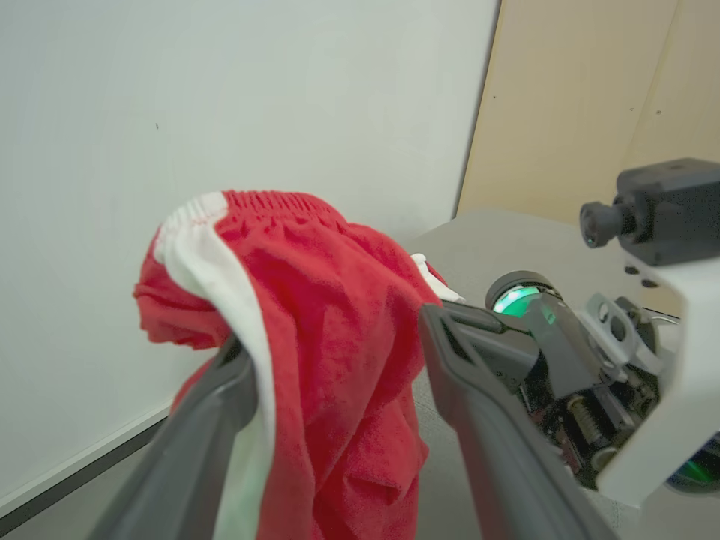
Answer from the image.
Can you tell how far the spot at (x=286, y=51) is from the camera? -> 0.713 meters.
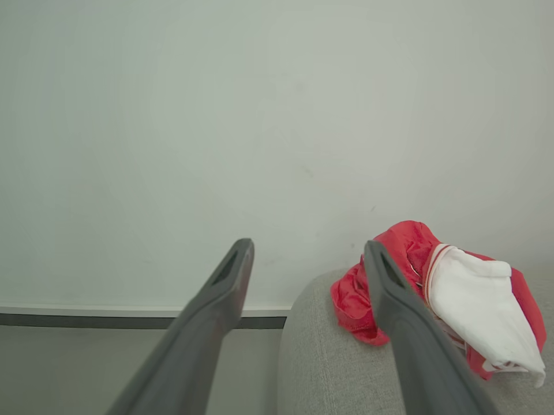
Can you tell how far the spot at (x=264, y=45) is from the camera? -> 0.522 meters.
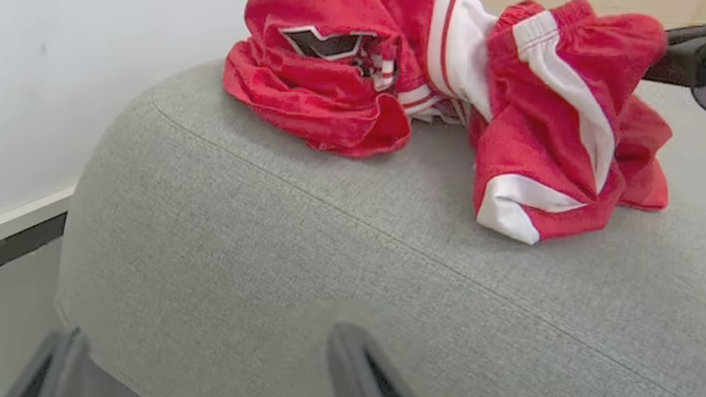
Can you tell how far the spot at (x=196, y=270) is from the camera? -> 0.400 meters.
